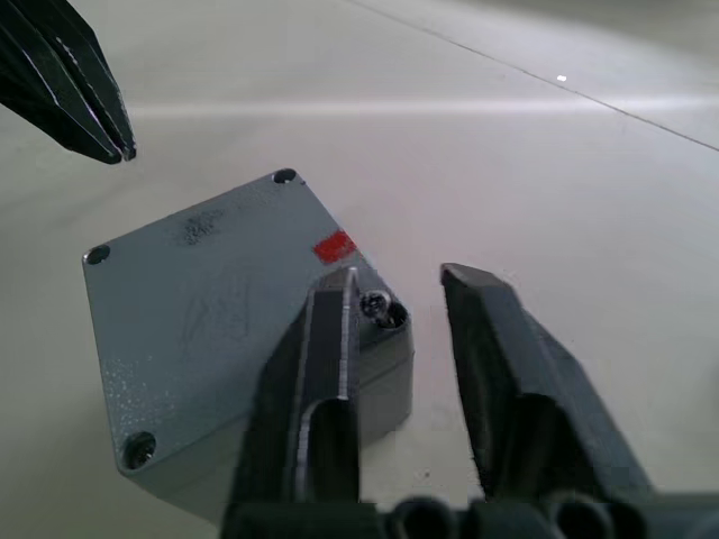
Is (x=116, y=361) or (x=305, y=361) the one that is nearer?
(x=305, y=361)

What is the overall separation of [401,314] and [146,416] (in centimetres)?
6.0

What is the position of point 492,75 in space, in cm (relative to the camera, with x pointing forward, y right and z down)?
(28.1, 8.6, -12.3)

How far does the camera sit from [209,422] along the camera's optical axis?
92 mm

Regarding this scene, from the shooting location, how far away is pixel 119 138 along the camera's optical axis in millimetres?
145

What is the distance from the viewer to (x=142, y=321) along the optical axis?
11.7 centimetres

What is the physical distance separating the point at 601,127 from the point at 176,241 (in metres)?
0.223

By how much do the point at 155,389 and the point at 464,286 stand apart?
0.233 ft

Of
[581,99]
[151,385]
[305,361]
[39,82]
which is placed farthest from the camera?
[581,99]

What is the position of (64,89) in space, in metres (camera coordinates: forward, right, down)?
(0.138, -0.094, -0.056)

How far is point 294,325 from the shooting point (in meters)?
0.085

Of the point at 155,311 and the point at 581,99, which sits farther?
the point at 581,99

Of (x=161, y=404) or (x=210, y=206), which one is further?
(x=210, y=206)

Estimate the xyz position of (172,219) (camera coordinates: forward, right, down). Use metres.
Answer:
(0.141, -0.060, -0.015)

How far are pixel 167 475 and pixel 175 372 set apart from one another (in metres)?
0.022

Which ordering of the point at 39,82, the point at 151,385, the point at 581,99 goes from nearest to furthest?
the point at 151,385
the point at 39,82
the point at 581,99

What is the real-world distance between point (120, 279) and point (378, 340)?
0.080 meters

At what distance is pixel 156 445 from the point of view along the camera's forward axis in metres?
0.090

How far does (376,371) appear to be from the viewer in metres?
0.109

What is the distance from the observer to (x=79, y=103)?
0.139 meters

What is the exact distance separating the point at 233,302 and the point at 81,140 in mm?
83

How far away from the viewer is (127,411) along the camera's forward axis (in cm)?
9.5

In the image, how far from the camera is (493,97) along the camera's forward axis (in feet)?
0.873
